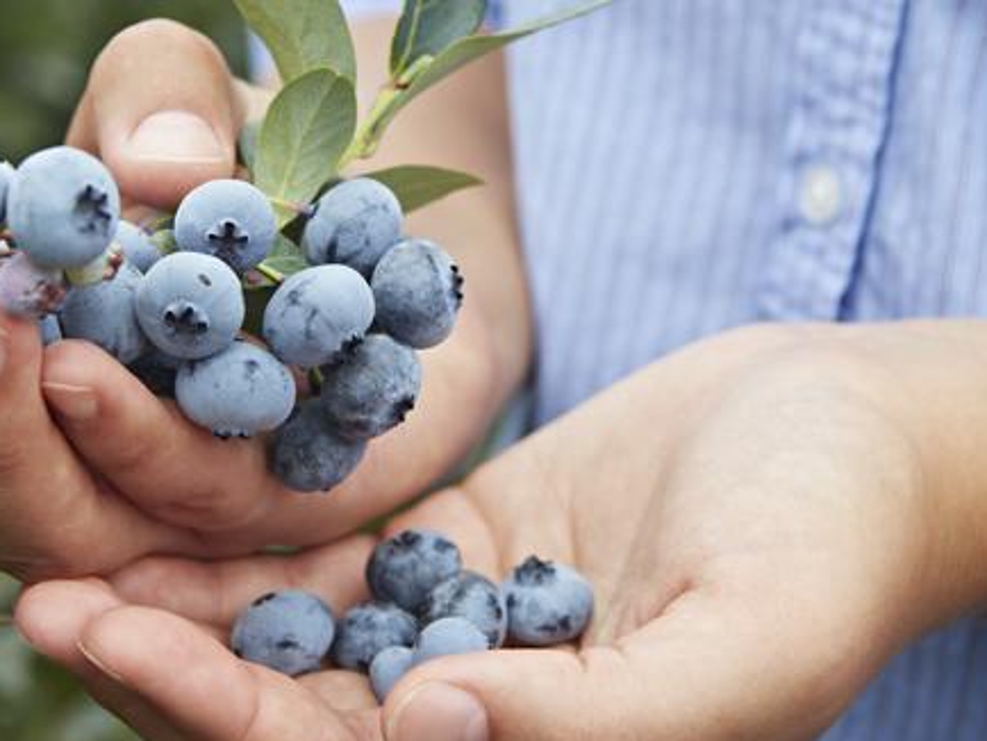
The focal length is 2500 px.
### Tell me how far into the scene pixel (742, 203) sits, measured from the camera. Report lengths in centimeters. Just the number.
58.5

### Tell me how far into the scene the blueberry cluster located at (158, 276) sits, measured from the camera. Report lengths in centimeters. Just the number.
40.5

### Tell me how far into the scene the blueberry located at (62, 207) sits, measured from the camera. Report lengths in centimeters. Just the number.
37.7

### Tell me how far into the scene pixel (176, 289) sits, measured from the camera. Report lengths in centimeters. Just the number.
40.4

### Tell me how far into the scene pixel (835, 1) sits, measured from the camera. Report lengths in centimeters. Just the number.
54.8

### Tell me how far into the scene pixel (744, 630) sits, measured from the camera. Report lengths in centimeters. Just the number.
42.3

